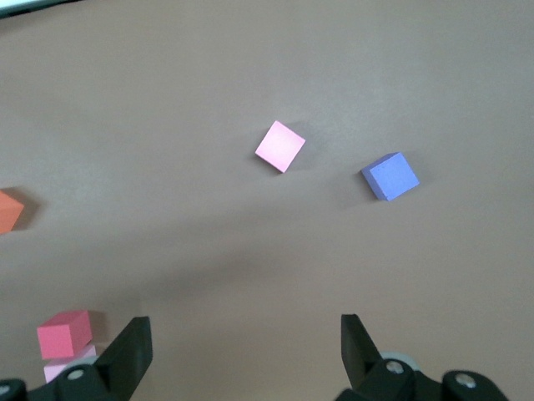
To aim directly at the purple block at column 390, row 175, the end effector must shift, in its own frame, up.
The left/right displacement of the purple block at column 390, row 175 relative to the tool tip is 8.3 in to the right.
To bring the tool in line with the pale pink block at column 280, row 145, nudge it right.
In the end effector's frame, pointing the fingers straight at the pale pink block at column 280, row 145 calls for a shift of 1.3 in to the right and 4.3 in up.
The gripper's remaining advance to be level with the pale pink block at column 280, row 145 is 14.7 in.
